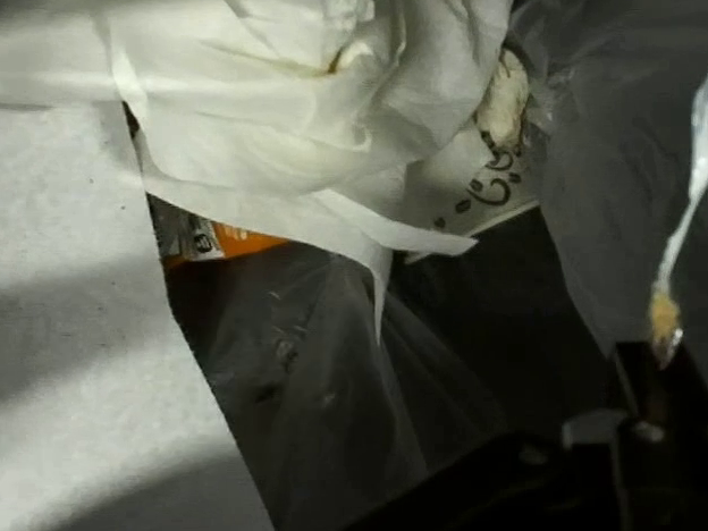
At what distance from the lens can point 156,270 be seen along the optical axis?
0.353 m

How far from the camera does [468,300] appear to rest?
0.448m

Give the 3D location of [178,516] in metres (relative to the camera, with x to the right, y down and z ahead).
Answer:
(-0.073, 0.108, 0.366)

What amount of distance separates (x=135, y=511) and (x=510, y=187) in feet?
0.721

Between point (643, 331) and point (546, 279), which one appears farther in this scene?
point (546, 279)

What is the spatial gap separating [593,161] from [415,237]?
0.081 metres

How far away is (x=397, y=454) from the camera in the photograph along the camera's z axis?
384mm

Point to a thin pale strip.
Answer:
[698,174]

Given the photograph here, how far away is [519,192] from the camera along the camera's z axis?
40.0cm

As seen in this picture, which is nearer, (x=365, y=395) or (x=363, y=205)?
(x=363, y=205)

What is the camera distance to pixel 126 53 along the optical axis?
278 mm

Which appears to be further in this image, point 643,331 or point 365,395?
point 365,395

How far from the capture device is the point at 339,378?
0.405 metres

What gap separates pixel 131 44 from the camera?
0.278 meters

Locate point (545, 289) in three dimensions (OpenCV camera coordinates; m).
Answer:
(0.103, 0.013, 0.441)

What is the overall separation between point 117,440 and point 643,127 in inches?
9.48

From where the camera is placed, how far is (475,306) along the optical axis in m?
0.447

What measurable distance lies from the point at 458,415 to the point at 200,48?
8.40 inches
